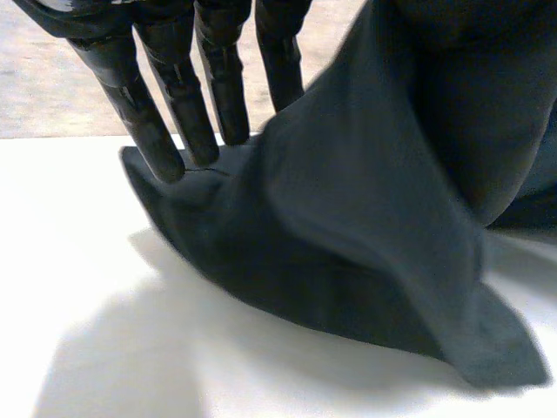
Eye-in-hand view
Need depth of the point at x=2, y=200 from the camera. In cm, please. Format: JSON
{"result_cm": 32.2}
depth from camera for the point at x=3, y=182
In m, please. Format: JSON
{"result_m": 0.358}
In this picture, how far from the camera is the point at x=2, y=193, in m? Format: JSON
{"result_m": 0.335}
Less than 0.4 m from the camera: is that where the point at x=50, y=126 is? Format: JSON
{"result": false}
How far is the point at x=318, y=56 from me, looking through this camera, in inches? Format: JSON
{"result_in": 27.9}
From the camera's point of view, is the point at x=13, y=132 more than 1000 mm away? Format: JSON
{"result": false}
